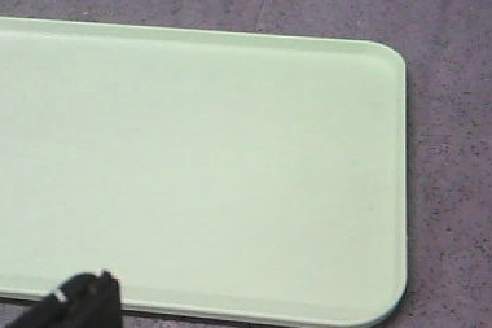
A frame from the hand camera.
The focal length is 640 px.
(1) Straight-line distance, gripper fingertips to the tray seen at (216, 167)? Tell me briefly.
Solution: Something like 30.0 centimeters.
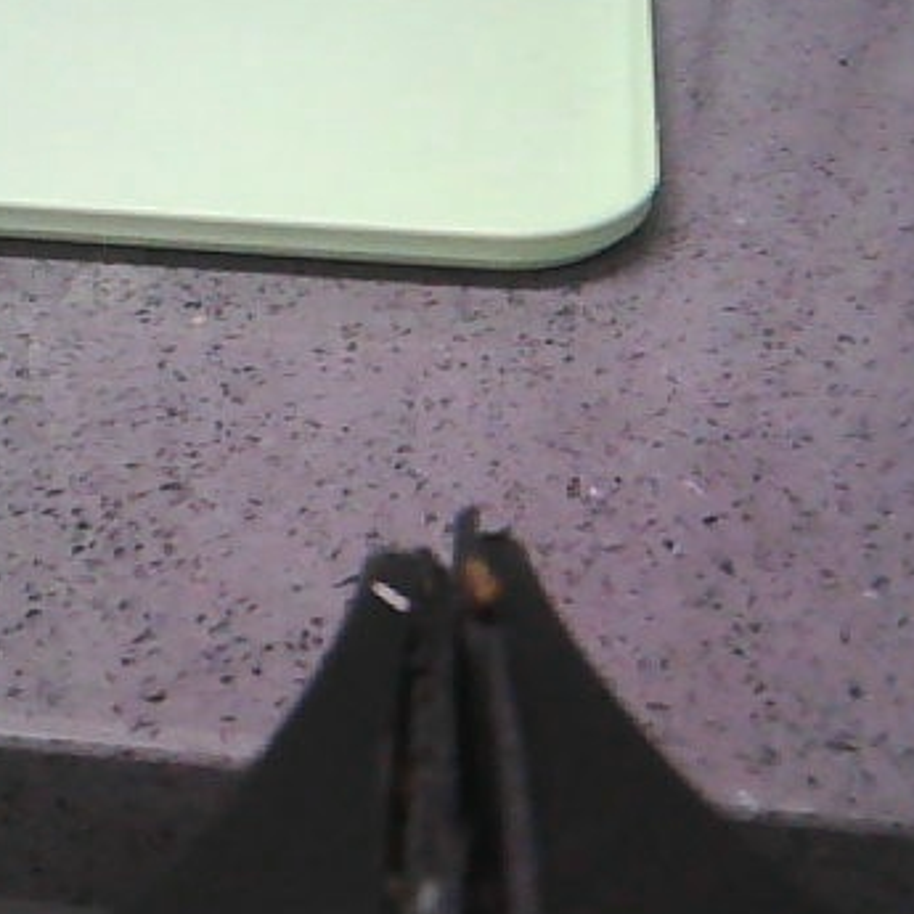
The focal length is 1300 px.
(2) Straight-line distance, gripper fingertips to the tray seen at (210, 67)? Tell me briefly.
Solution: Something like 29.3 centimeters.
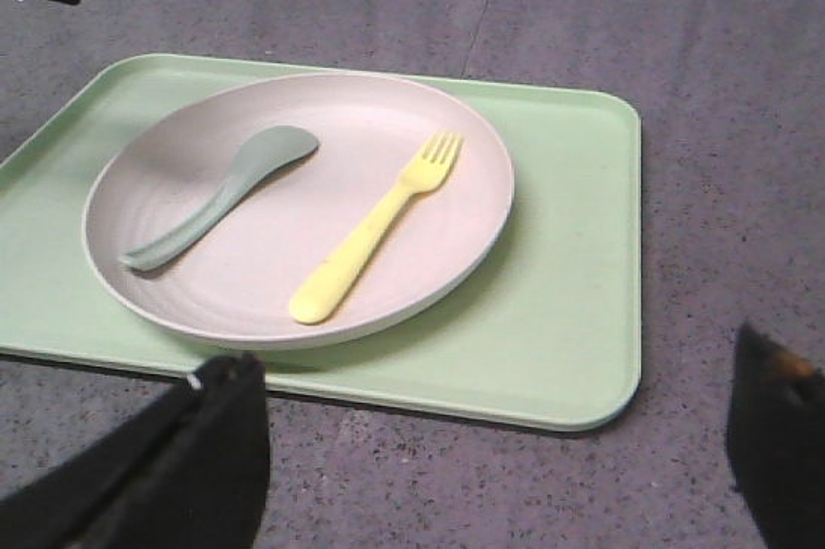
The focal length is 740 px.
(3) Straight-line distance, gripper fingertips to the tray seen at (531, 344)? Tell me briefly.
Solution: Something like 24.1 centimeters.
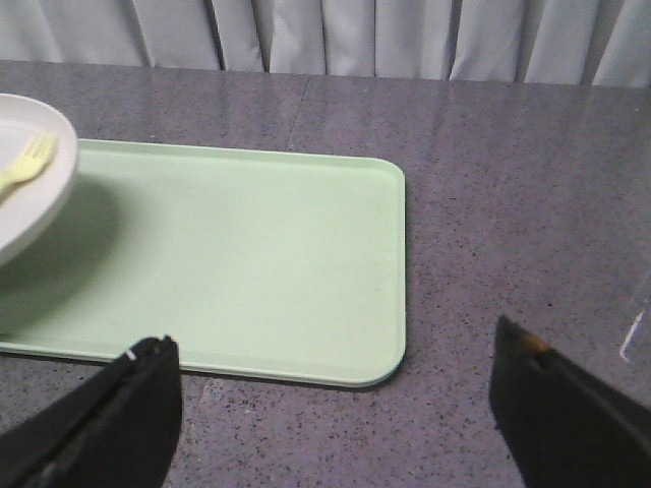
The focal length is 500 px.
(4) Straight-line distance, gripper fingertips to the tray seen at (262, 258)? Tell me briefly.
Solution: Something like 29.8 centimeters.
